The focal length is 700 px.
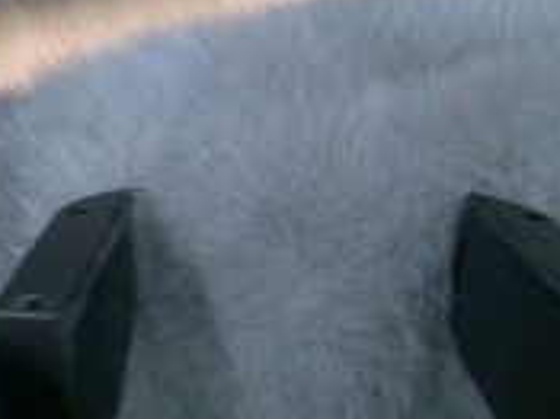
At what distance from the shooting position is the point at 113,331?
80 millimetres

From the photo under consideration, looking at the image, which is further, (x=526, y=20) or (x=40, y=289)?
(x=526, y=20)

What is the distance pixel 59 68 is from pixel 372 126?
66mm

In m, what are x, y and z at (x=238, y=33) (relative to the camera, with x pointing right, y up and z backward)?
(-0.007, 0.029, -0.113)

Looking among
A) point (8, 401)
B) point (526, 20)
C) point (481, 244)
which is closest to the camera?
point (8, 401)

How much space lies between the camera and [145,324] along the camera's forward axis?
9.3 cm

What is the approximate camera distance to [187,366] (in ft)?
0.302

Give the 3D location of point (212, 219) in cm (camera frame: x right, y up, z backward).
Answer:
(-1.0, -0.1, -9.8)

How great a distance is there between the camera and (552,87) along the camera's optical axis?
0.108 m

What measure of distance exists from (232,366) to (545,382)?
0.038 m

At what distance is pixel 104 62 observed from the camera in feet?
0.355

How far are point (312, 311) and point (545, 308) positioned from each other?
31mm

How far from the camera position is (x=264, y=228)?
0.098 metres

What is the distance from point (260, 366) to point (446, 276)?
1.12 inches

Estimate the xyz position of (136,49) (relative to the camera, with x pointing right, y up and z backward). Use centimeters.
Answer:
(-2.3, 2.6, -11.0)

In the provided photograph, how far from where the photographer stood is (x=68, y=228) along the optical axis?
0.275 ft

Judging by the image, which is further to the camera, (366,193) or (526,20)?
(526,20)

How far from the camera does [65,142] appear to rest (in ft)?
0.327

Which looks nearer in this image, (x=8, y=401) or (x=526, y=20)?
(x=8, y=401)

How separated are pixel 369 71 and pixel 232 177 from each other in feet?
0.093

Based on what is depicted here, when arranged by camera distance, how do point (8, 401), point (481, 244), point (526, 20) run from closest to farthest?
point (8, 401), point (481, 244), point (526, 20)

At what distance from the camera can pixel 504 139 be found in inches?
4.07
